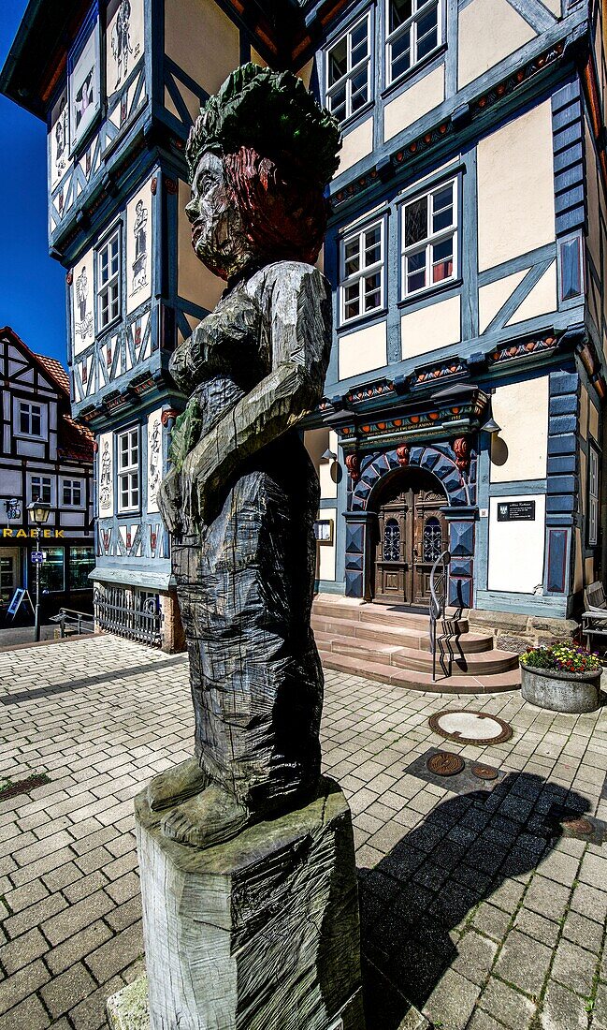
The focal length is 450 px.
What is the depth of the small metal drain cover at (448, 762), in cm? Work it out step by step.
Endpoints: (427, 760), (464, 768)
Physical size ≈ 32.3 cm
Size in pixels = sqrt((464 - 427)^2 + (768 - 760)^2) = 38 px
Depth = focal length * physical size / size in pixels = 450 * 32.3 / 38 = 382.5 cm
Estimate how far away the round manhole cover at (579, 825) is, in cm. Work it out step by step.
Endpoints: (560, 826), (599, 826)
Physical size ≈ 25.4 cm
Size in pixels = 599 - 560 = 39 px
Depth = focal length * physical size / size in pixels = 450 * 25.4 / 39 = 293.1 cm
